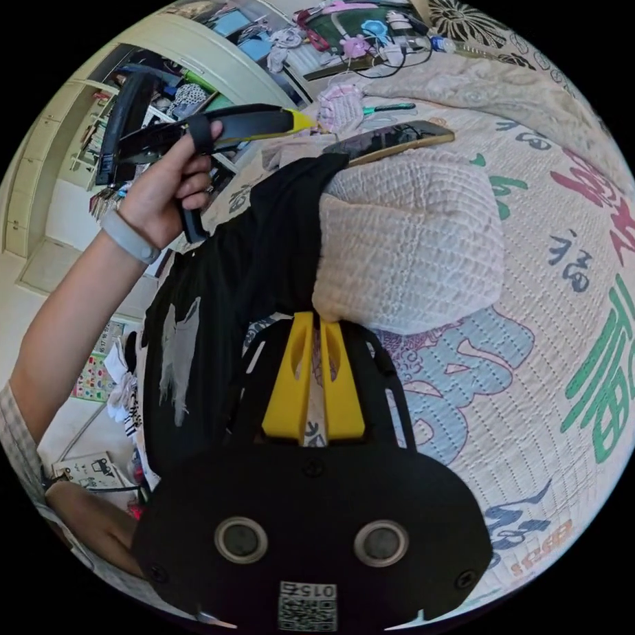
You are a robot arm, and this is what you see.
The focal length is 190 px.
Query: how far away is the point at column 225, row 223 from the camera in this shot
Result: The camera is 33 cm from the point at column 225, row 223.
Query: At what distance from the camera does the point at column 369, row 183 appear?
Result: It's roughly 13 cm from the lens.
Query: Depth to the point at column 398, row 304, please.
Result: That's 11 cm.
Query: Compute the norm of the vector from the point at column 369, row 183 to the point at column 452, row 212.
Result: Close to 7 cm.
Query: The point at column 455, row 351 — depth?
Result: The camera is 12 cm from the point at column 455, row 351.
